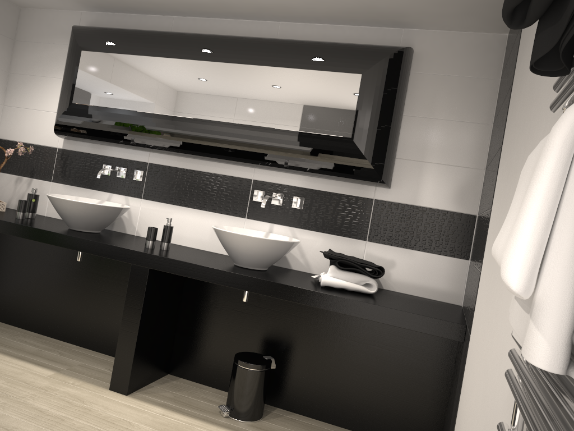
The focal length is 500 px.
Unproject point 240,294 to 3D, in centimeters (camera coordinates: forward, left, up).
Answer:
(326, 30, -62)

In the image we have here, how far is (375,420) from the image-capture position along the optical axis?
2948 mm

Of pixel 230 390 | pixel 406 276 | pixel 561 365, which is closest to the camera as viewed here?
pixel 561 365

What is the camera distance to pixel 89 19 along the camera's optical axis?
3.99 metres

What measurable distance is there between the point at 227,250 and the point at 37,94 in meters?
2.34

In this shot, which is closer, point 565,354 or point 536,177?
point 565,354

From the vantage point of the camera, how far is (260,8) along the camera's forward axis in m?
3.31

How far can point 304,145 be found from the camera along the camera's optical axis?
3.12 metres

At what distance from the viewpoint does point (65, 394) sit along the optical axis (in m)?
2.81

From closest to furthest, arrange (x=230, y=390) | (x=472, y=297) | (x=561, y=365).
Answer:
(x=561, y=365) → (x=472, y=297) → (x=230, y=390)

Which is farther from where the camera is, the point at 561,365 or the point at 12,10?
the point at 12,10

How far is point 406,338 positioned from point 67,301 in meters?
2.43

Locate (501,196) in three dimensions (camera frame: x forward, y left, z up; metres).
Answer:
(1.84, -0.80, 0.01)

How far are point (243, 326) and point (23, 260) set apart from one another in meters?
1.86

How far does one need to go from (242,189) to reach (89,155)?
1.33 metres

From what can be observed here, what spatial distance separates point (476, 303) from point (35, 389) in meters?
2.42

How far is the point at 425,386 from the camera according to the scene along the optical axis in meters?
2.88

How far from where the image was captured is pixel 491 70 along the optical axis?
3.05 m

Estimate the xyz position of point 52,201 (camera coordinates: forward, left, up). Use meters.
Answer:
(3.31, 1.56, -0.02)

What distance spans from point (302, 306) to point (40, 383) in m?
1.60

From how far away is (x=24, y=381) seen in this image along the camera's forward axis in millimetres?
2886

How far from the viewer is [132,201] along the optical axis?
12.3 feet

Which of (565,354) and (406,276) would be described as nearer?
(565,354)
